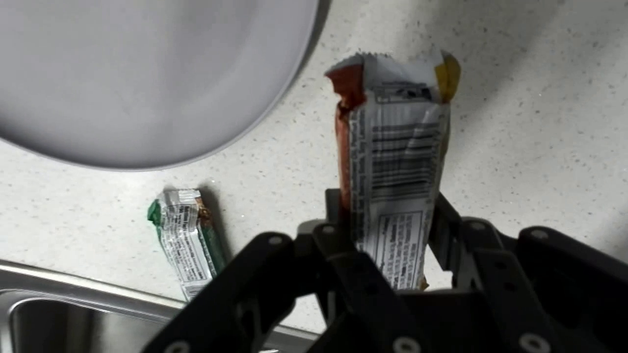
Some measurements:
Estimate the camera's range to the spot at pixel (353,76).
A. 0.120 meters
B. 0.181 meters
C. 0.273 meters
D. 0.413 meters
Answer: A
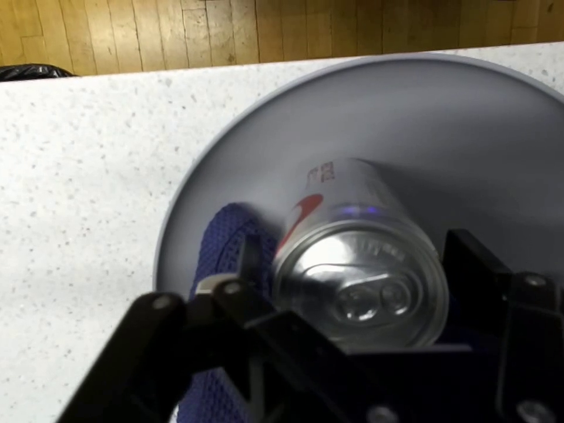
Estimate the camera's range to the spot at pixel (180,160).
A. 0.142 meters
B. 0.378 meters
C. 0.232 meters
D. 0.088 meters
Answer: C
